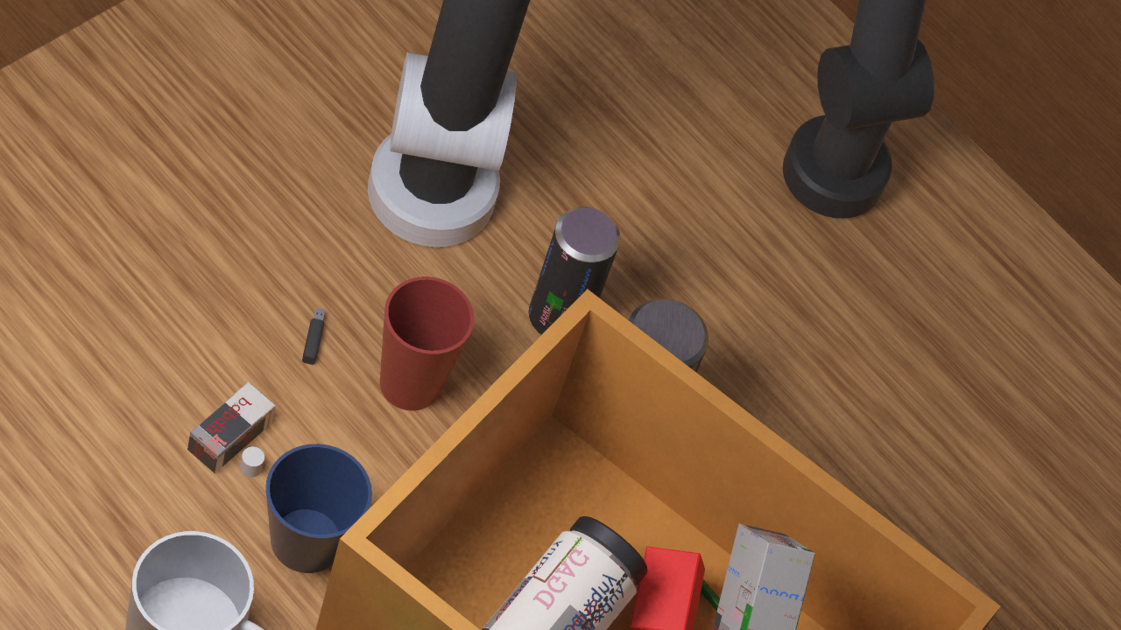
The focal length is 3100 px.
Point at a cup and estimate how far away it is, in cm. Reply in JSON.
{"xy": [422, 339], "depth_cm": 252.4}
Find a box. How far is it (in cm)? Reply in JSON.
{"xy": [231, 427], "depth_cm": 245.1}
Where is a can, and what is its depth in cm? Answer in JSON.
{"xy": [574, 263], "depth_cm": 248.0}
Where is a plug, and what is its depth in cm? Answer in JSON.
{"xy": [313, 337], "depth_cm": 253.0}
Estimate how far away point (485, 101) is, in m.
2.458
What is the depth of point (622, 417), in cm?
247.5
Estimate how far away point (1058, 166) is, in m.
3.609
